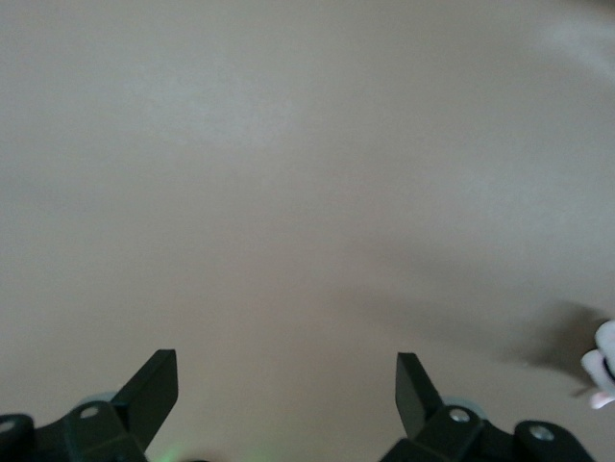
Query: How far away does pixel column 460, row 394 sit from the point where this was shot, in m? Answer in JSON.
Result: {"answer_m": 0.619}
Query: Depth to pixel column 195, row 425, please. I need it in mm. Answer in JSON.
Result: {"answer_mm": 655}
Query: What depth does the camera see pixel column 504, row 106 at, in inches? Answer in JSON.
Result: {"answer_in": 21.3}
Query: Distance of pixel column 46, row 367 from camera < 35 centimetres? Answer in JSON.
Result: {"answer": false}
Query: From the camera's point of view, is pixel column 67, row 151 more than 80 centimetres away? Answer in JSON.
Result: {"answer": false}
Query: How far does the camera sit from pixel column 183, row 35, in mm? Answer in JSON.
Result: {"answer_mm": 549}
